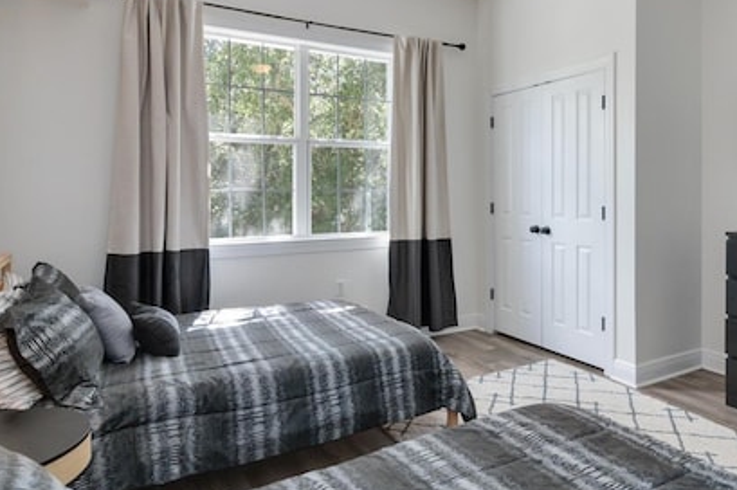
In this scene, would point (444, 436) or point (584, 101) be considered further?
point (584, 101)

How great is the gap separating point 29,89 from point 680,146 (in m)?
4.08

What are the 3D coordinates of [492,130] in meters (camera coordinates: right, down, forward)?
(1.08, -0.98, 4.69)

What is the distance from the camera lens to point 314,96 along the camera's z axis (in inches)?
167

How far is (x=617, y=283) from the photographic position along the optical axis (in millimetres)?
3599

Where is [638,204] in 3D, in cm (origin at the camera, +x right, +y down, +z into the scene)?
(173, -26, 342)

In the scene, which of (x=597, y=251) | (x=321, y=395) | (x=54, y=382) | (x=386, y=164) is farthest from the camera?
(x=386, y=164)

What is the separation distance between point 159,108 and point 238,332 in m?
1.54

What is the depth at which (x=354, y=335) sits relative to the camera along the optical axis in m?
2.87

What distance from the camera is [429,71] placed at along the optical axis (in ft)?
14.7

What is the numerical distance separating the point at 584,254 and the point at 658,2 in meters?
1.74

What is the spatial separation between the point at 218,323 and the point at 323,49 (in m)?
2.21

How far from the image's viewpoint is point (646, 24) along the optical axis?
3.36 metres

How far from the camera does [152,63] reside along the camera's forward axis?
359cm

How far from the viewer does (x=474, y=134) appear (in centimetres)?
483

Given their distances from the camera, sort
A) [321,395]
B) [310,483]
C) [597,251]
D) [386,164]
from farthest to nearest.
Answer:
1. [386,164]
2. [597,251]
3. [321,395]
4. [310,483]

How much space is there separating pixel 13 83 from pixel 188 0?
1.12 meters

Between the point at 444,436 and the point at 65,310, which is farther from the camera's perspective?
the point at 65,310

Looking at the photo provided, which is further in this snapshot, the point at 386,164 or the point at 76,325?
the point at 386,164

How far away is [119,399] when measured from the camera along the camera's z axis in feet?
7.27

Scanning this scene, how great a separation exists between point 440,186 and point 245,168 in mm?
1548

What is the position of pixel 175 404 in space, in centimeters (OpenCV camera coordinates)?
(-72, 60, 227)

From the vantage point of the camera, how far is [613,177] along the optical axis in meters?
3.57
